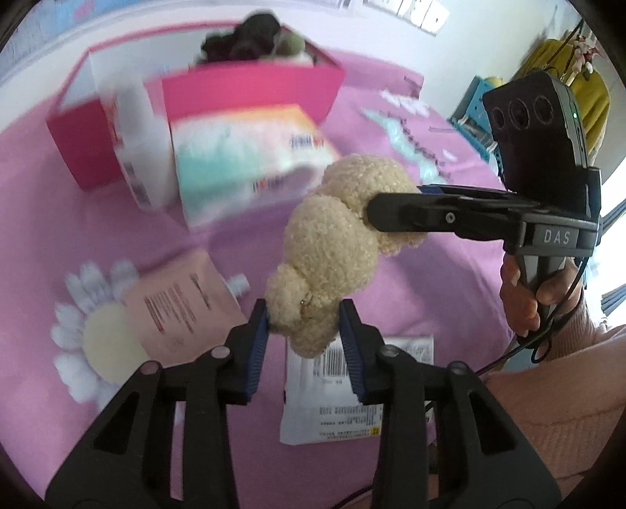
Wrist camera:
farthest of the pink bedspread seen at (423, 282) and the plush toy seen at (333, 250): The pink bedspread
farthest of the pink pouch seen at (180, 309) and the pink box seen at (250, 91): The pink box
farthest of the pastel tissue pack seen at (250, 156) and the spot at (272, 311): The pastel tissue pack seen at (250, 156)
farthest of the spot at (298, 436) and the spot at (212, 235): The spot at (212, 235)
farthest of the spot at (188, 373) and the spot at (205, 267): The spot at (205, 267)
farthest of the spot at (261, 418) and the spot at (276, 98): The spot at (276, 98)
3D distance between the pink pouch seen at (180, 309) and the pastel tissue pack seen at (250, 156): 109 mm
